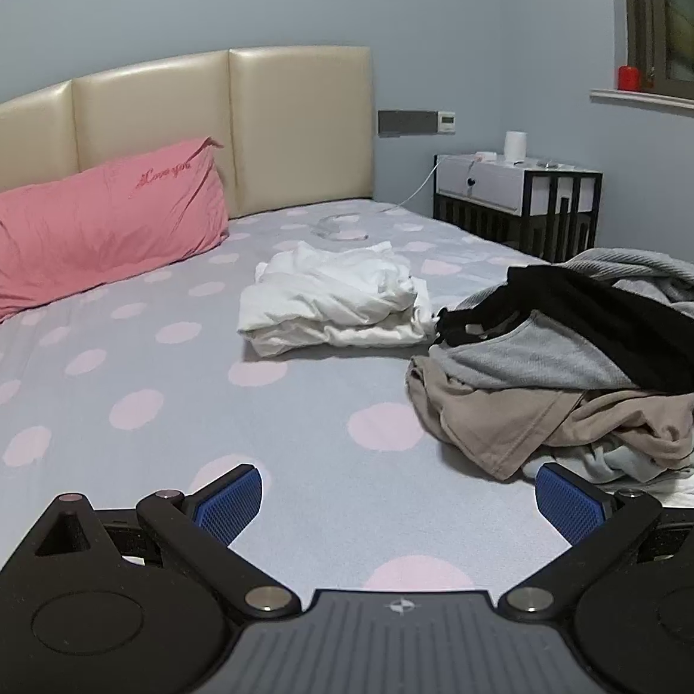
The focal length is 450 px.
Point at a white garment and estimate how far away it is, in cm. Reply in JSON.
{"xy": [310, 296], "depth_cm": 49.2}
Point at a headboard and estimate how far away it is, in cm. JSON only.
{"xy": [286, 113], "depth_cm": 115.1}
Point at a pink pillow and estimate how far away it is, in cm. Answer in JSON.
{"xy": [124, 218], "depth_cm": 84.6}
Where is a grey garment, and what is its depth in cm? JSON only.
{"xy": [688, 288], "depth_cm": 31.2}
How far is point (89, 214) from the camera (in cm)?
81.0
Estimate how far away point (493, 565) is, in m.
0.27
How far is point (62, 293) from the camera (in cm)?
76.4
